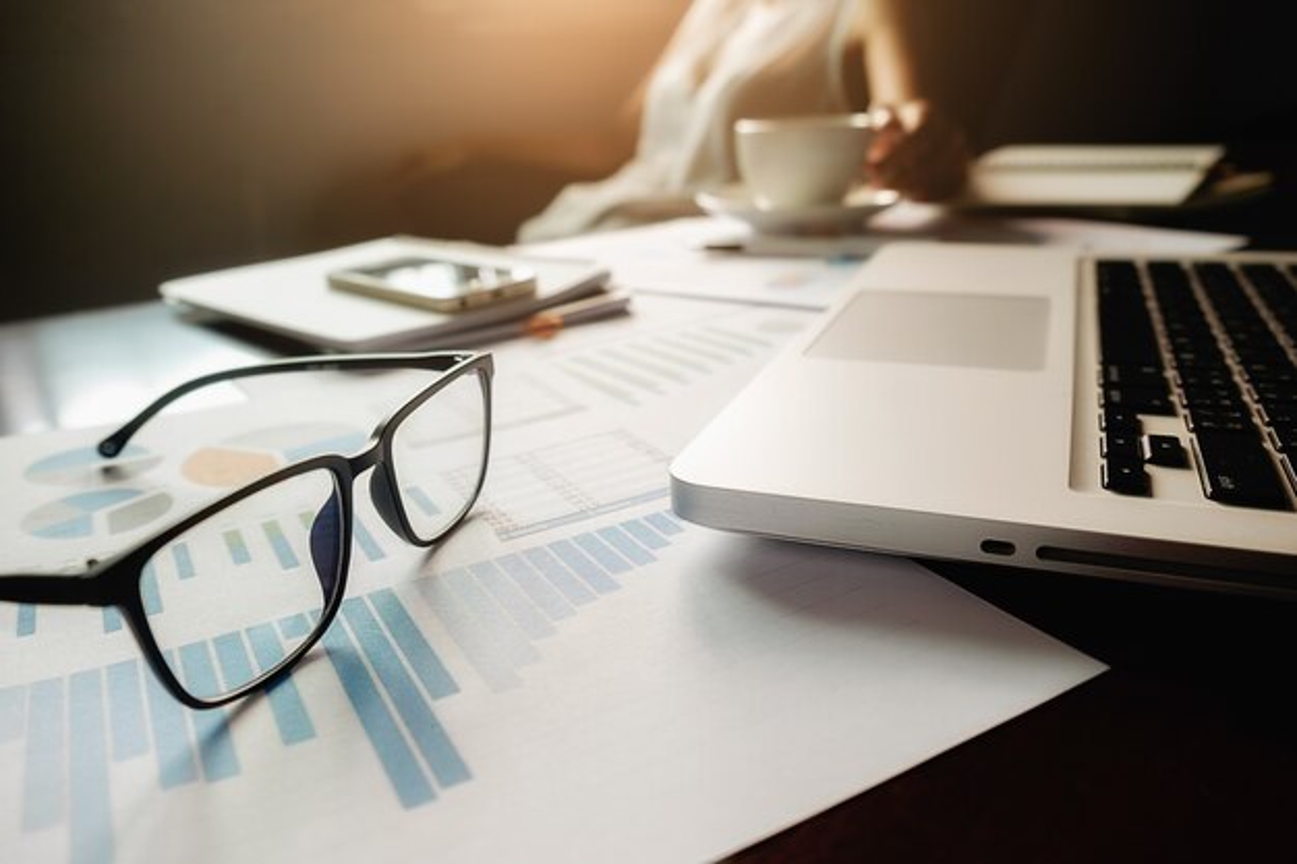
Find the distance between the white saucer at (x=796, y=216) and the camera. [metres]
0.902 m

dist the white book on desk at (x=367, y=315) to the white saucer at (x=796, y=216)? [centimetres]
34.2 cm

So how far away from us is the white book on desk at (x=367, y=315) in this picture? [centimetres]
71.5 cm

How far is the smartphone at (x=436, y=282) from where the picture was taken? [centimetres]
75.0 cm

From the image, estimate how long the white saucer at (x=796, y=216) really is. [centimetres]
14.7 cm

